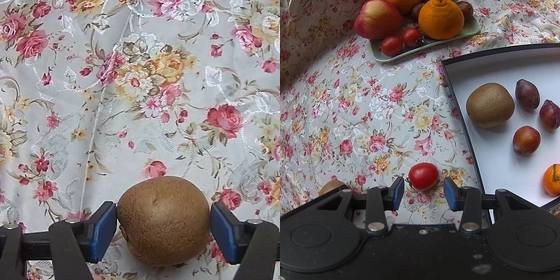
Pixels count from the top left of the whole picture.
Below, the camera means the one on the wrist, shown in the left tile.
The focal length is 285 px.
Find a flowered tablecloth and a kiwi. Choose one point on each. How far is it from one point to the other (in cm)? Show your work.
Flowered tablecloth: pixel (100, 76), depth ≈ 20.1 cm
Kiwi: pixel (163, 220), depth ≈ 13.3 cm
Offset across the image ≈ 9.7 cm
Depth offset = 20.1 - 13.3 = 6.8 cm
Straight-line distance = √(offset across the image² + depth offset²) = √(9.7² + 6.8²) = 11.8 cm
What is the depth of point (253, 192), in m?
0.191
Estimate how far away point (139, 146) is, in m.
0.196
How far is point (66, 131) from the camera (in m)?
0.197
